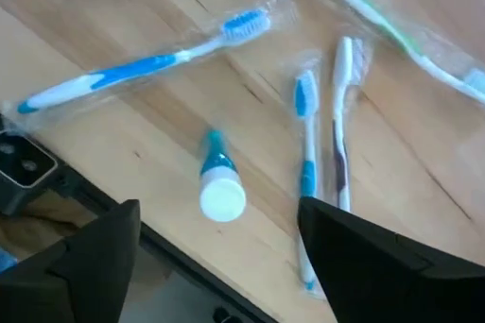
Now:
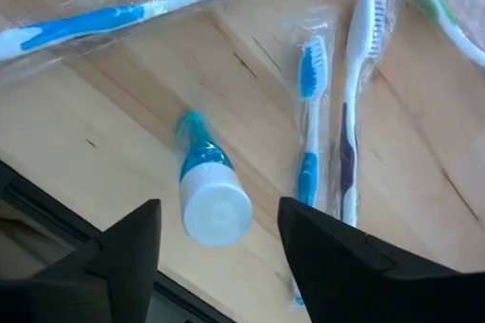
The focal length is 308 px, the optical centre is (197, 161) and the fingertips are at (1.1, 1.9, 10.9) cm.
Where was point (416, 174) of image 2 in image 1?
[404, 177]
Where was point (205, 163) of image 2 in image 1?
[217, 167]
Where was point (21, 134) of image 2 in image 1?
[87, 149]
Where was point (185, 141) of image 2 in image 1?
[205, 150]
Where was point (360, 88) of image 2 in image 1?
[345, 108]
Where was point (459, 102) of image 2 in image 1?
[437, 117]
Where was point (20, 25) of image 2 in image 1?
[90, 72]
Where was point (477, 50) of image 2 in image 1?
[446, 74]
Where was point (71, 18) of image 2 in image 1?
[124, 66]
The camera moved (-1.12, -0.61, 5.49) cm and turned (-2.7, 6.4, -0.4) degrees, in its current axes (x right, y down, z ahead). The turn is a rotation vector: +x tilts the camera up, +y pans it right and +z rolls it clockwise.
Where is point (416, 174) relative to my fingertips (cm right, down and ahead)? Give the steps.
Match in image 1: (404, 177)
Lens distortion: small
Without the rotation = (404, 177) rotated by (2.7, -6.4, 0.4) degrees = (357, 163)
Disparity in x = 357 - 416 = -59 px
Pixels from centre = 357 - 197 = 160 px
Depth = (focal length * move right - pixels from centre * move ahead) / disparity = (308 * (-1.12) - 160 * 5.49) / (-59) = (-344.96 - 878.4) / (-59) = -1223.36 / (-59) = 20.7 cm
Right of the camera ~ 14.9 cm
Down from the camera ~ 0.9 cm
Offset = (right, down, depth) - fingertips = (14.9, 0.9, 20.7) - (1.1, 1.9, 10.9) = (13.8, -1.0, 9.8) cm
Between the fingers? no
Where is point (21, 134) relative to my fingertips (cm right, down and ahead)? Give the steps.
Match in image 1: (87, 149)
Lens distortion: small, but the point shifts too little to triangulate reliably
Estimated depth ~ 17.8 cm
Right of the camera = (x - centre x) * depth / focal length = (21 - 197) * 17.8 / 308 = -10.2 cm
Down from the camera = (y - centre y) * depth / focal length = (134 - 161) * 17.8 / 308 = -1.6 cm
Offset = (right, down, depth) - fingertips = (-10.2, -1.6, 17.8) - (1.1, 1.9, 10.9) = (-11.3, -3.5, 6.9) cm
Between the fingers? no
